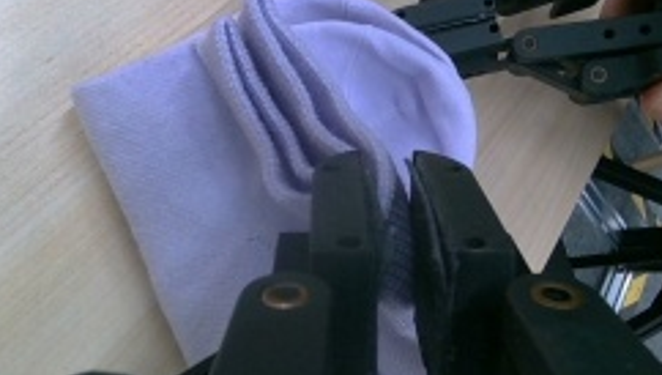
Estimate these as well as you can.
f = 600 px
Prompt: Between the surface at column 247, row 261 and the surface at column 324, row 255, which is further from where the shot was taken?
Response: The surface at column 247, row 261.

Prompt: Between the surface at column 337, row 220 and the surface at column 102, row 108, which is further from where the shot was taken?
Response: The surface at column 102, row 108.

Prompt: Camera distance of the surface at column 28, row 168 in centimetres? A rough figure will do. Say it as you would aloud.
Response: Fourteen centimetres.

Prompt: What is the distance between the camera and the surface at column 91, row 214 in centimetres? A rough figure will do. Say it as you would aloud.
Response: Fifteen centimetres.

